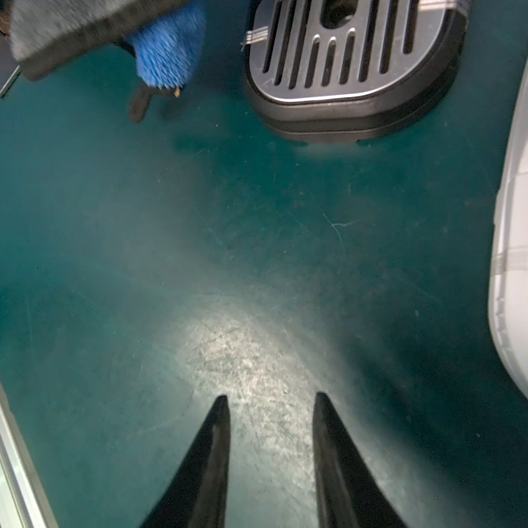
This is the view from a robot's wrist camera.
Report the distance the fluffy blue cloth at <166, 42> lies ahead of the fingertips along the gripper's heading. 109 mm
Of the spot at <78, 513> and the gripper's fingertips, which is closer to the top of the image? the gripper's fingertips
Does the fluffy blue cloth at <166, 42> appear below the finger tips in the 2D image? no
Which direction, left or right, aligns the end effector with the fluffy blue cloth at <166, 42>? left
